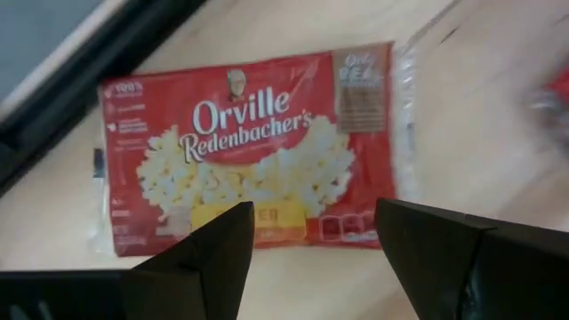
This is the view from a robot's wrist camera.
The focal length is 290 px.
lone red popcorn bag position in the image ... column 249, row 146
